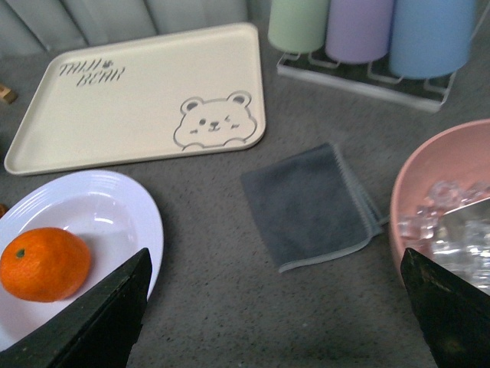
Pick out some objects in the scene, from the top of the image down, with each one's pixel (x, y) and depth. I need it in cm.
- green cup: [295, 26], 36.8 cm
- blue cup: [431, 38], 30.6 cm
- cup rack: [374, 79], 41.5 cm
- cream tray: [198, 92], 46.3 cm
- pink bowl: [461, 153], 26.8 cm
- gray cloth: [308, 208], 33.1 cm
- white plate: [116, 217], 36.3 cm
- metal scoop: [452, 222], 26.3 cm
- orange fruit: [43, 264], 28.2 cm

